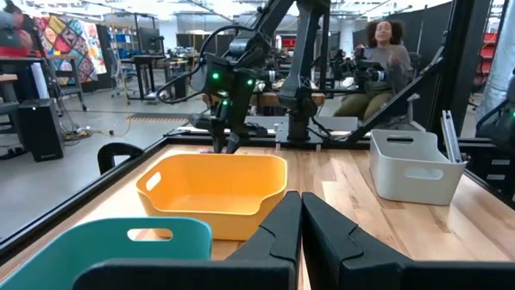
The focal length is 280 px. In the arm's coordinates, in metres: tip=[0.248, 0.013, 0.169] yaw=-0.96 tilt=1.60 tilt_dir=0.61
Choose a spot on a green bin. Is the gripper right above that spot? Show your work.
Green bin: pixel (35, 289)
Spot straight below the gripper: below the picture
Error right in the picture ≈ -0.214 m
Error up in the picture ≈ 0.087 m
Picture right, in the arm's axes = (cos(yaw), sin(yaw)) = (cos(-0.96), sin(-0.96)) = (0.574, -0.819)
Picture up, in the arm's axes = (-sin(yaw), cos(yaw)) = (0.819, 0.574)
Move = error right × picture right + error up × picture up = -0.214 × (0.574, -0.819) + 0.087 × (0.819, 0.574) = (-0.052, 0.225) m
New position = tip + move = (0.248, 0.013) + (-0.052, 0.225) = (0.196, 0.238) m
Length of the move = √((-0.052)² + 0.225²) = 0.231 m
Lined up (within 0.02 m)? 0.231 ≥ 0.02, so no
